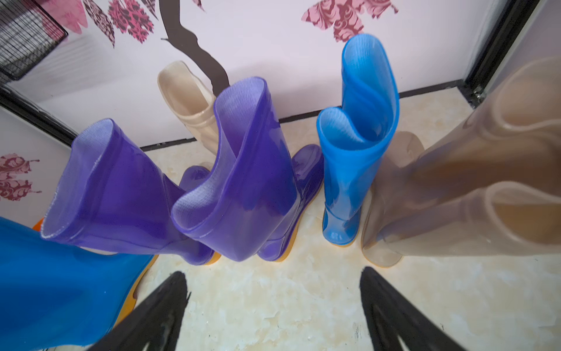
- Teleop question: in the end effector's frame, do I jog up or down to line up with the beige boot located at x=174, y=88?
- Up
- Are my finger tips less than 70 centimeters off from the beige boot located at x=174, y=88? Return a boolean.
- True
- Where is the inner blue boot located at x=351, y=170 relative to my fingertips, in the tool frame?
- Right: 5.4 centimeters; up: 2.5 centimeters; forward: 6.1 centimeters
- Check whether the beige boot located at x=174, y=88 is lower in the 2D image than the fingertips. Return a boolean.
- False
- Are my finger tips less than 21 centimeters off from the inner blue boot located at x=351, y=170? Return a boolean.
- True
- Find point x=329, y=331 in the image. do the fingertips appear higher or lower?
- Higher
